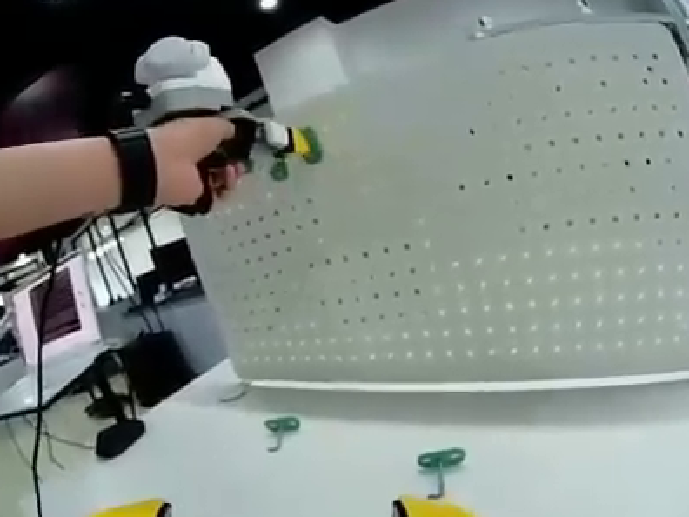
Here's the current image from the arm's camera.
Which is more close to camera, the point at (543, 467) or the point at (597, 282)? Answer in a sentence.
The closer one is the point at (543, 467).

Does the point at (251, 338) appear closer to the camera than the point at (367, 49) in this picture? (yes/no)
Yes

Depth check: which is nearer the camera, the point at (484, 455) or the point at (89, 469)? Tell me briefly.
The point at (484, 455), I think.

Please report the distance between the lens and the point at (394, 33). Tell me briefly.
Estimated at 2527 mm.

